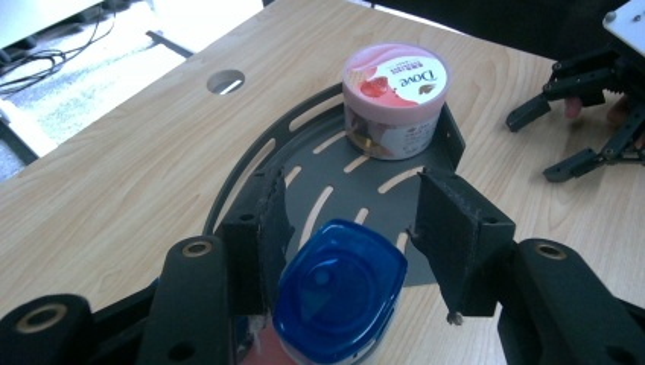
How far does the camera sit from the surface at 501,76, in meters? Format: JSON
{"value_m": 0.396}
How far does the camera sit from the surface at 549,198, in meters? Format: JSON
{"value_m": 0.294}
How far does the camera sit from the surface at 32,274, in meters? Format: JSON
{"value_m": 0.283}
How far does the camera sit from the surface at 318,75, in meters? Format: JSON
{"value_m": 0.419}
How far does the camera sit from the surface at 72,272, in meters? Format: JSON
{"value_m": 0.281}
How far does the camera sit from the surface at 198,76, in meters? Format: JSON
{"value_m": 0.433}
